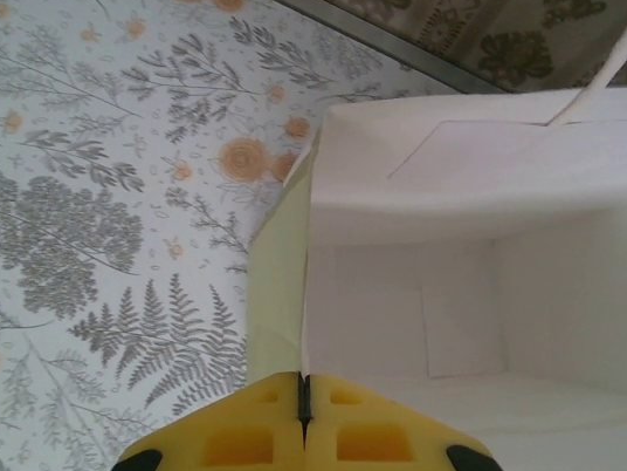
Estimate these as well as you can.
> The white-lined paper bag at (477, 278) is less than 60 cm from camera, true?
yep
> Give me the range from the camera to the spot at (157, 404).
0.337 m
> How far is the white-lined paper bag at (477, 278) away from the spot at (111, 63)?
0.359 m
